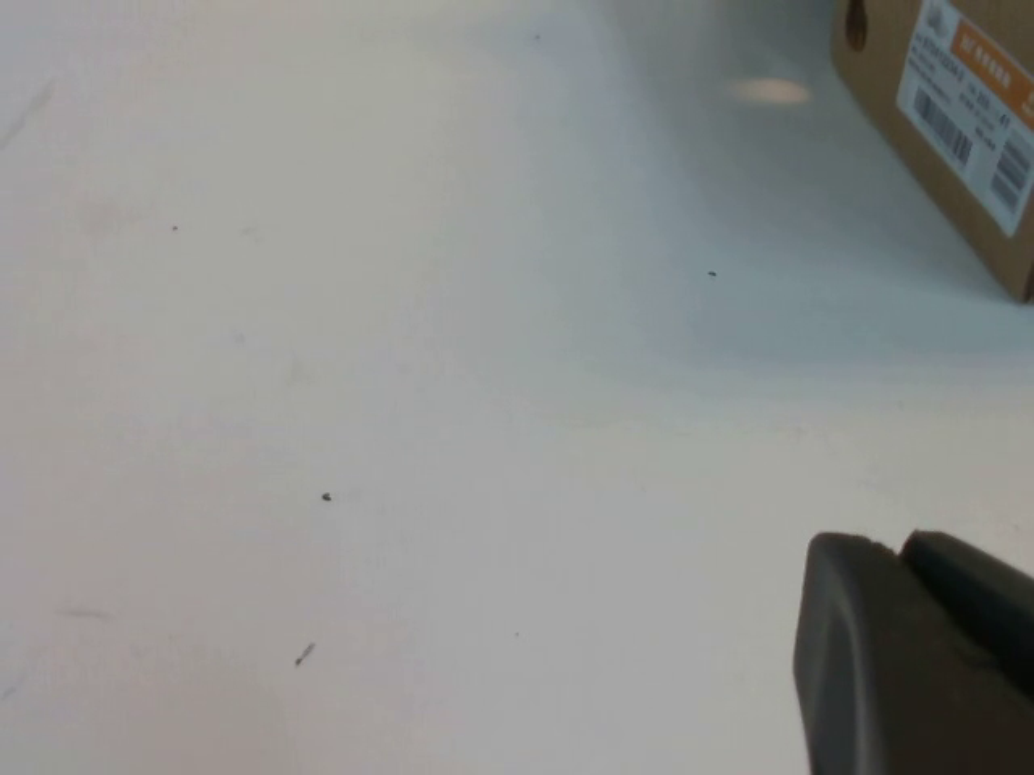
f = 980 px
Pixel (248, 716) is 0 cm above the tabletop.
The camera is 21 cm above the tabletop.
